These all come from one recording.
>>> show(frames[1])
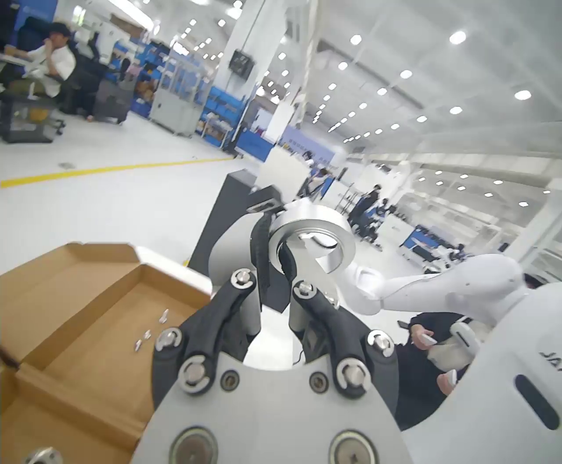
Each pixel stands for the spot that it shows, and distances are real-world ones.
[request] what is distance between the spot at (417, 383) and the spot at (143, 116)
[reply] 7.01 m.
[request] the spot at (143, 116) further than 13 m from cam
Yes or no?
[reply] No.
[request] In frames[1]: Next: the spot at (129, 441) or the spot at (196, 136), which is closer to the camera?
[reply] The spot at (129, 441).
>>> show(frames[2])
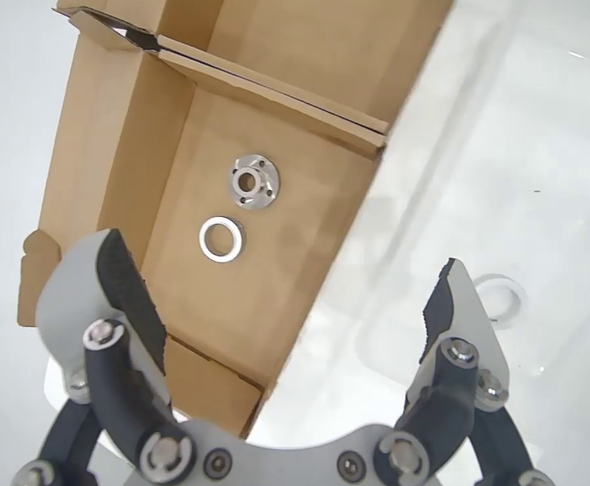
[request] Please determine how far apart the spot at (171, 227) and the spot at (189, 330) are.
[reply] 0.13 m.
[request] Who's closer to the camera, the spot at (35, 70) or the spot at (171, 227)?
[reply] The spot at (171, 227).
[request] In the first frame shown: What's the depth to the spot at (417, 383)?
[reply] 0.93 m.
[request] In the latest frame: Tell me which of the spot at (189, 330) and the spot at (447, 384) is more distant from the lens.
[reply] The spot at (189, 330).
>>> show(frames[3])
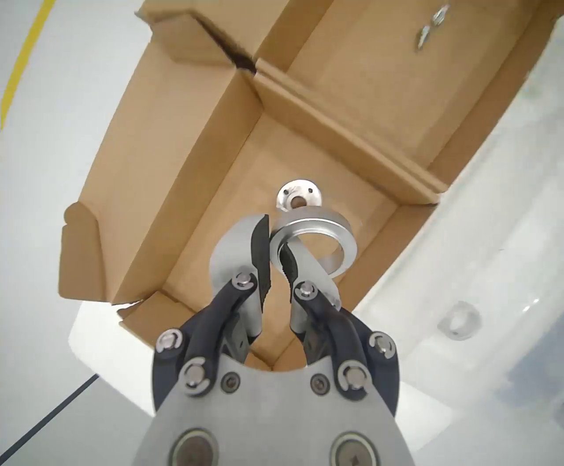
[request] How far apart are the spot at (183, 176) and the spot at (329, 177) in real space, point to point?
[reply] 0.17 m.
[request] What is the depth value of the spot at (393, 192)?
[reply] 0.23 m.
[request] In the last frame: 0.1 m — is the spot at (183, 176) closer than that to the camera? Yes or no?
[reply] No.
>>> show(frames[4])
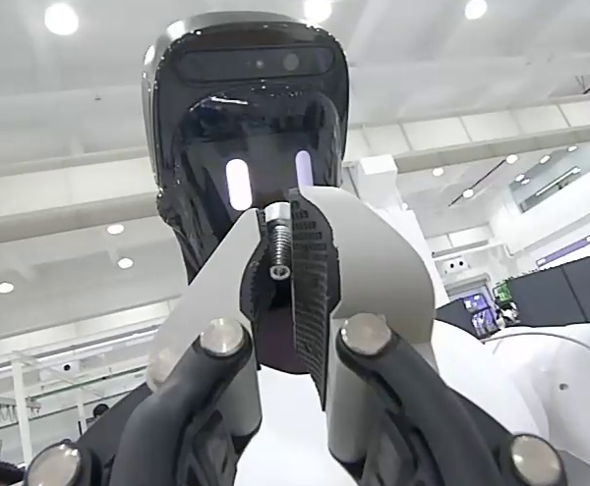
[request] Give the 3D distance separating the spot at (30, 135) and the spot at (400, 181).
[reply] 4.29 m.
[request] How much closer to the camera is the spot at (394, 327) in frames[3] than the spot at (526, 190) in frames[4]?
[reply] 6.09 m.
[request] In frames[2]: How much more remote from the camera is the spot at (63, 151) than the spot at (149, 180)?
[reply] 0.12 m.
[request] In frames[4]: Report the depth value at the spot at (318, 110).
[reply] 0.36 m.
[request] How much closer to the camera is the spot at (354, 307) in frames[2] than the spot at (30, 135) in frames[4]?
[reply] 4.22 m.
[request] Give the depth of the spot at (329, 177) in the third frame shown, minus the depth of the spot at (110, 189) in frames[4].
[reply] -4.55 m.
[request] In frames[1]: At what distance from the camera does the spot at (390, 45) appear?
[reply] 4.62 m.
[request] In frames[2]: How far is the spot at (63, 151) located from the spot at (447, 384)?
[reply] 0.57 m.
